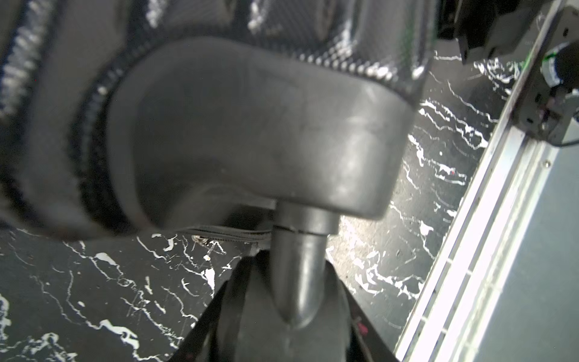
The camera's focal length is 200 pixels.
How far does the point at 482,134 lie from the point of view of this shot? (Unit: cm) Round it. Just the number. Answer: 29
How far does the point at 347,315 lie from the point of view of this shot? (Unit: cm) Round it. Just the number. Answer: 7
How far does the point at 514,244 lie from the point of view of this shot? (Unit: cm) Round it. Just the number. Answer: 27
